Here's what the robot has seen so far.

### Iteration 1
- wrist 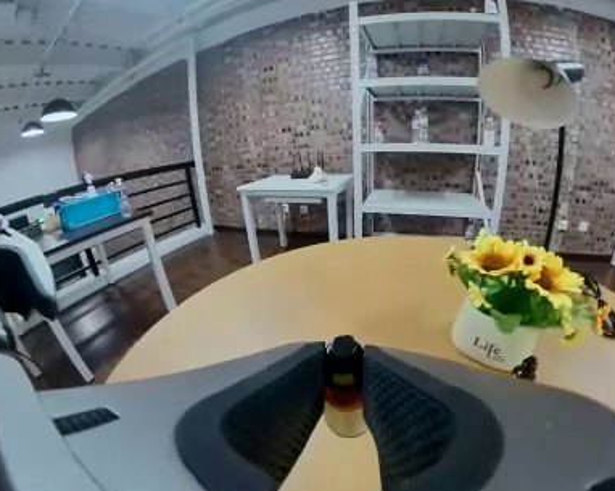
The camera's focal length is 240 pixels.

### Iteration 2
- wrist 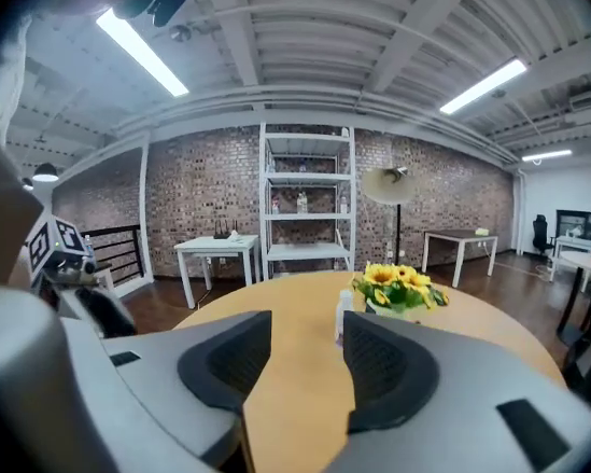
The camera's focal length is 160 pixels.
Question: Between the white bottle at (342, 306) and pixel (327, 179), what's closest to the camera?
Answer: the white bottle at (342, 306)

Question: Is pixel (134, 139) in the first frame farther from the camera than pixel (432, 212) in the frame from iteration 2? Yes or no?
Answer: yes

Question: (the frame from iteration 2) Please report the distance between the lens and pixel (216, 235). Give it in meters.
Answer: 1.93m

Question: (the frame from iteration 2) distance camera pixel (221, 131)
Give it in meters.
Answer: 2.15m

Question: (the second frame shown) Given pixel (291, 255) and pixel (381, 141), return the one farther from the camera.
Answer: pixel (381, 141)

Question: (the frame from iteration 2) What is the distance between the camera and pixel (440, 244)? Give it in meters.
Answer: 2.36m

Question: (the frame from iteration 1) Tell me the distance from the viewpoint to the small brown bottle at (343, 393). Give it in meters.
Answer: 0.11m

